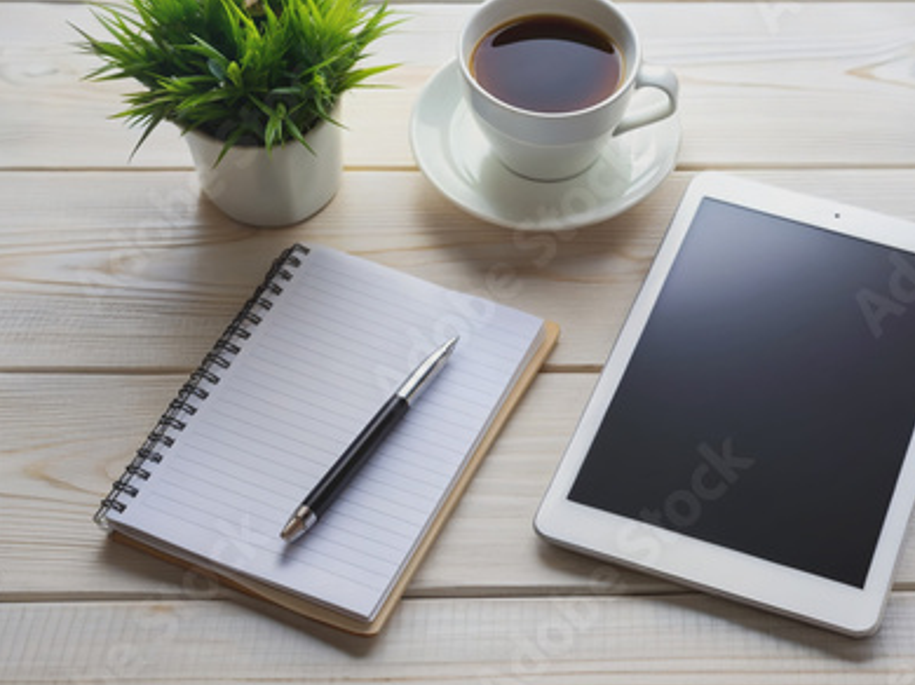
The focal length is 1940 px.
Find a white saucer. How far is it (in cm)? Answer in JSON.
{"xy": [526, 195], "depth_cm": 98.6}
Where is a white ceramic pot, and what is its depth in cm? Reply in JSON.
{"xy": [270, 177], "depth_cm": 94.4}
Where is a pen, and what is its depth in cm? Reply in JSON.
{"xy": [364, 444], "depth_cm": 89.5}
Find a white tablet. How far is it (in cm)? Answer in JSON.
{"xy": [770, 404], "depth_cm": 91.6}
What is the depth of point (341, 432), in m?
0.907
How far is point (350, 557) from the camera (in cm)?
87.5
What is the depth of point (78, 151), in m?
1.008
